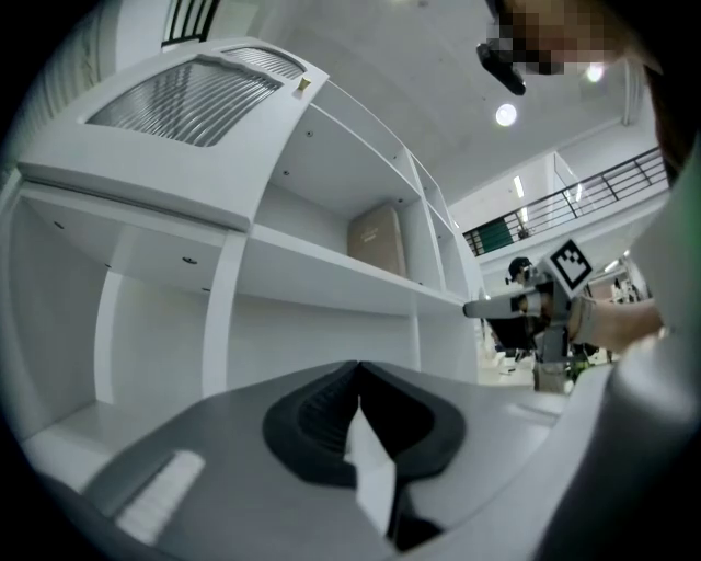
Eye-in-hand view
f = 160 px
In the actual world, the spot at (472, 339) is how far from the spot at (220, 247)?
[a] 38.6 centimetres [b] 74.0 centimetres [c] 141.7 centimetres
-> b
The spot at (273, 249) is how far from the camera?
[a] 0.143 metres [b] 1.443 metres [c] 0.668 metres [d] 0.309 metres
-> a
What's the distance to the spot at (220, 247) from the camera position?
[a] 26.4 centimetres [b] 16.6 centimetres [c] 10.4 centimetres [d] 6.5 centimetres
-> c
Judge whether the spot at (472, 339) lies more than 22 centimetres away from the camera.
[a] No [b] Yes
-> b
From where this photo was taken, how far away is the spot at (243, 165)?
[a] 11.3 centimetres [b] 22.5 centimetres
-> a
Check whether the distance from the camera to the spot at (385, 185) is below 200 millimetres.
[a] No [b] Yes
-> a
